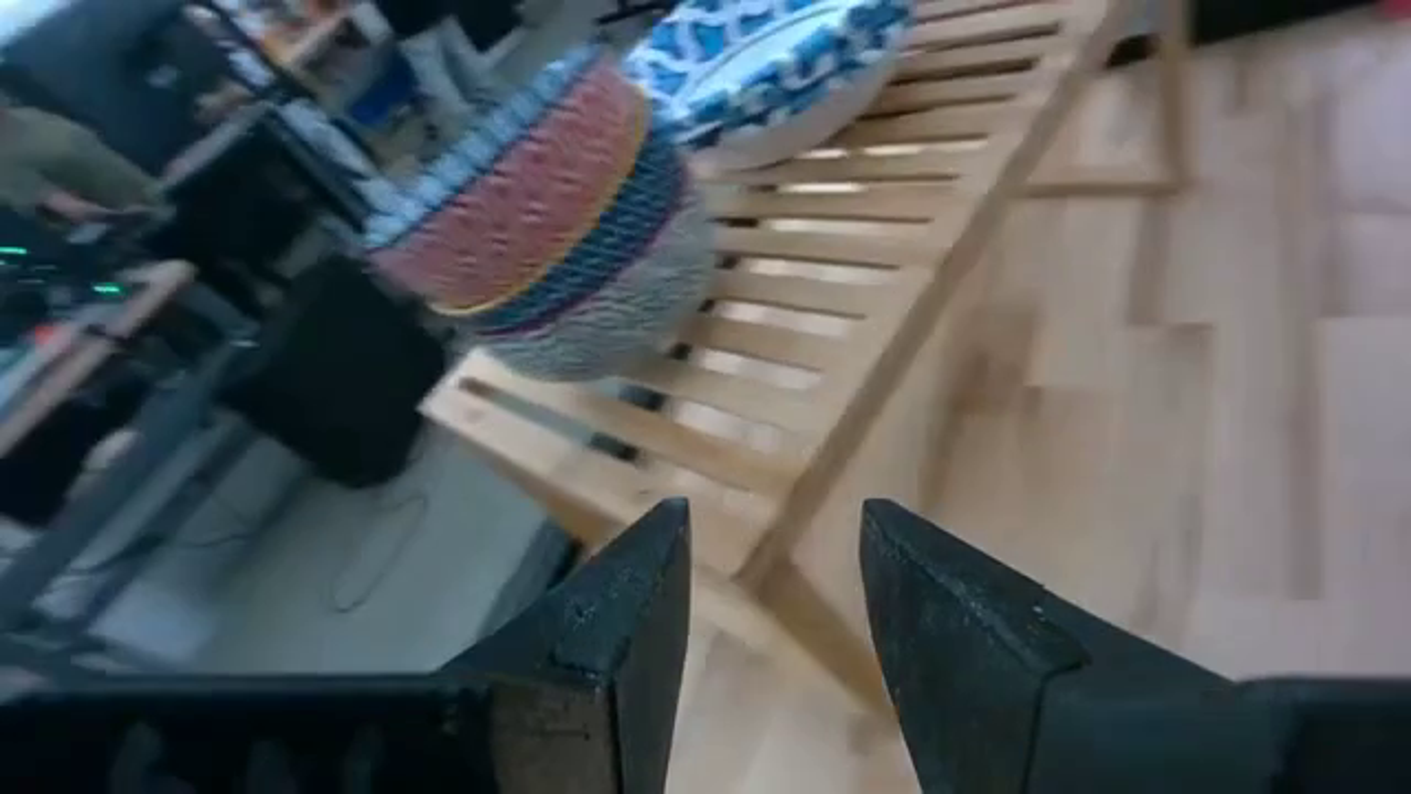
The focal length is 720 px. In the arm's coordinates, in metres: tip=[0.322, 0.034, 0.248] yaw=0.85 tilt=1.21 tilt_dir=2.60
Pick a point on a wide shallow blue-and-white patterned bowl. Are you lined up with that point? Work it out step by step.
Wide shallow blue-and-white patterned bowl: at (761, 69)
Going straight down, the gripper lands: below the picture
Offset right in the picture ≈ 0.003 m
Offset up in the picture ≈ 0.261 m
Picture right, in the arm's axes = (cos(yaw), sin(yaw)) = (cos(0.85), sin(0.85)) = (0.660, 0.751)
Picture up, in the arm's axes = (-sin(yaw), cos(yaw)) = (-0.751, 0.660)
Move = offset right × picture right + offset up × picture up = 0.003 × (0.660, 0.751) + 0.261 × (-0.751, 0.660) = (-0.194, 0.175) m
New position = tip + move = (0.322, 0.034) + (-0.194, 0.175) = (0.128, 0.209) m
Distance to move = √((-0.194)² + 0.175²) = 0.261 m
Lined up (within 0.02 m)? 0.261 ≥ 0.02, so no
